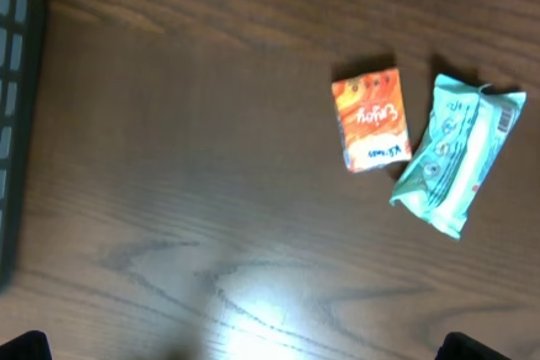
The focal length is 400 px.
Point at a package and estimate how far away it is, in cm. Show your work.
Location: (474, 120)
Endpoints: (428, 222), (481, 88)
Span in pixels = sqrt((481 - 428)^2 + (222 - 88)^2) = 144 px
Actual span ≈ 11.6 cm
Distance = focal length * actual span / span in pixels = 400 * 11.6 / 144 = 32.2 cm
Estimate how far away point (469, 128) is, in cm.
32.3
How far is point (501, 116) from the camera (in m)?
0.31
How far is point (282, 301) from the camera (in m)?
0.39
